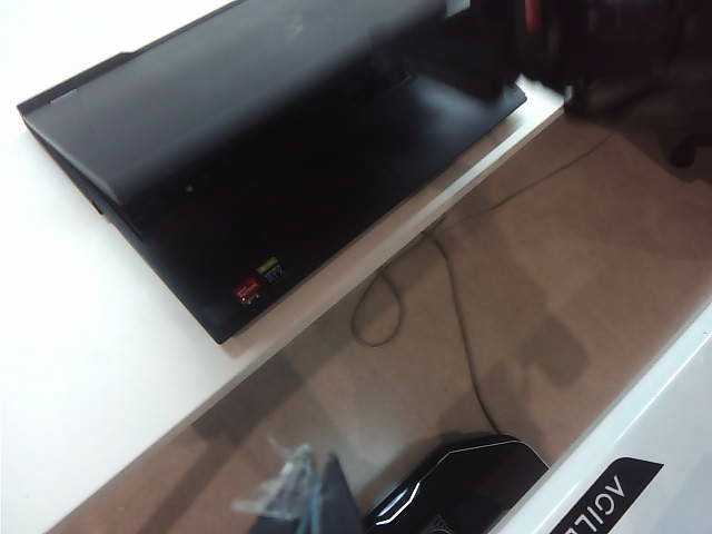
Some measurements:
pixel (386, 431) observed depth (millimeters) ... 1069
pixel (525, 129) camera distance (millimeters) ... 480
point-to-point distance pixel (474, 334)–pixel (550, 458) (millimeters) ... 304
